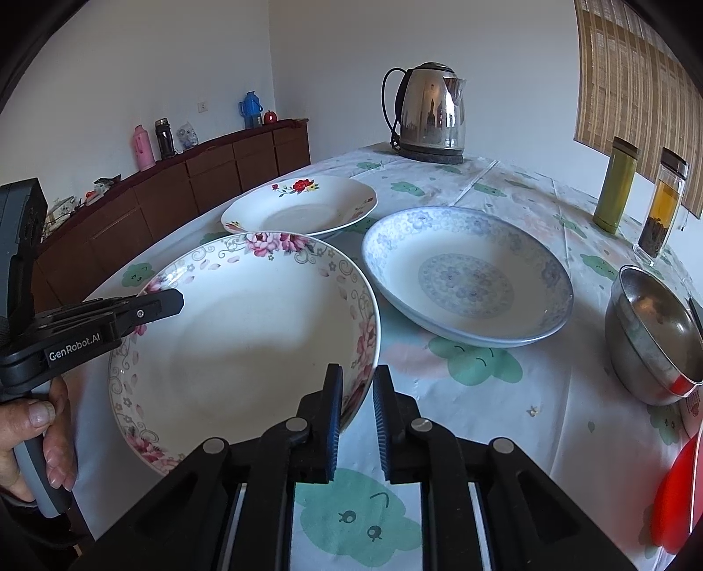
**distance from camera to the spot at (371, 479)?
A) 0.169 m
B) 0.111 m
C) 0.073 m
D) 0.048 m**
B

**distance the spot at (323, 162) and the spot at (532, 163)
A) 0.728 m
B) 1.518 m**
B

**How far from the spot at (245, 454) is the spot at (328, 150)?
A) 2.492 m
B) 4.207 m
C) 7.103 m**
A

